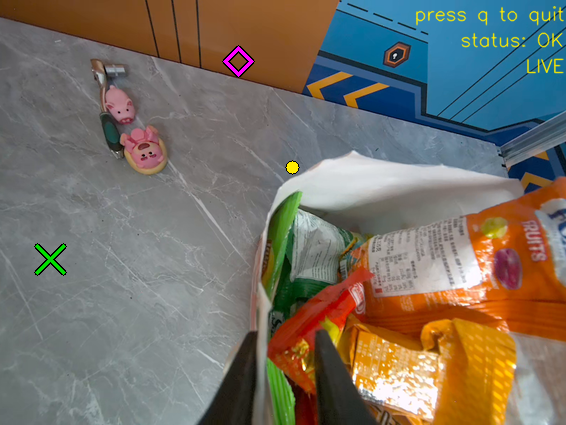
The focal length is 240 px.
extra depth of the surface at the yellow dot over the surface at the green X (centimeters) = 12.5
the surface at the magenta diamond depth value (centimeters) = 43.8
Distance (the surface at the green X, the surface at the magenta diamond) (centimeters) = 39.9
